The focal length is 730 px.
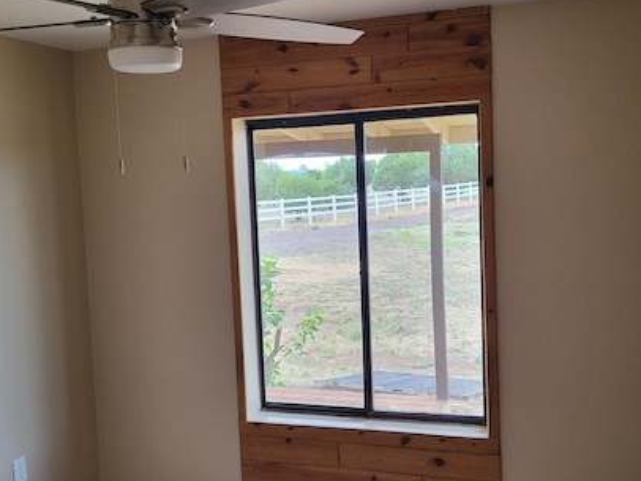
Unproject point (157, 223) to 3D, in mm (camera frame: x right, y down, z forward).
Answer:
(-809, -85, 3617)

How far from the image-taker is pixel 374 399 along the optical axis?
137 inches

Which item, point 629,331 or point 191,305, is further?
point 191,305

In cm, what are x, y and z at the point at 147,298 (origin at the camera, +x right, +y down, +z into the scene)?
(-87, 30, 367)

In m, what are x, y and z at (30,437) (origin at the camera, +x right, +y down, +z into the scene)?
(-1.35, 0.92, 3.40)

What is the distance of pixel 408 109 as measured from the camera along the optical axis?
3.31 metres

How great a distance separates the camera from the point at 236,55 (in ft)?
11.2

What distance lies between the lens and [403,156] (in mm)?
3360

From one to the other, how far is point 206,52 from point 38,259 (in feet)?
4.14

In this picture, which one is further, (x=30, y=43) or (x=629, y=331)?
(x=30, y=43)

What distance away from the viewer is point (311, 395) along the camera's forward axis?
3622 millimetres

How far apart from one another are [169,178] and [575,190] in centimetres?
189

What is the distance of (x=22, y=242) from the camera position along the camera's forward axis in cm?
338

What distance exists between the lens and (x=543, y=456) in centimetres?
306

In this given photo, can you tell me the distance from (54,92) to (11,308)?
1076 mm

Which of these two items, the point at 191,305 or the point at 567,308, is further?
the point at 191,305

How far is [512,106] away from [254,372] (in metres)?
1.77

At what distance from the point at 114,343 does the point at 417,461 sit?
165 cm

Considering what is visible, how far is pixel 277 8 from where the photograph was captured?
2980 mm

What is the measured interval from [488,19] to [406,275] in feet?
3.90

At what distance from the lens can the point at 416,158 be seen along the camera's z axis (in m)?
3.34
